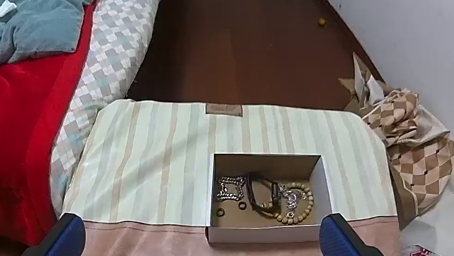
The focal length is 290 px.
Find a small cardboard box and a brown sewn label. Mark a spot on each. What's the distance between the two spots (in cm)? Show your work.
Small cardboard box: at (246, 163), depth ≈ 45.1 cm
Brown sewn label: at (212, 108), depth ≈ 58.7 cm
Difference in the image plane ≈ 10.9 cm
Depth difference = 58.7 - 45.1 = 13.6 cm
Total distance = sqrt(difference in the image plane^2 + depth difference^2) = sqrt(10.9^2 + 13.6^2) = 17.4 cm
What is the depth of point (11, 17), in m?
0.673
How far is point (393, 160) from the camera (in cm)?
80.5
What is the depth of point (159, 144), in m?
0.531
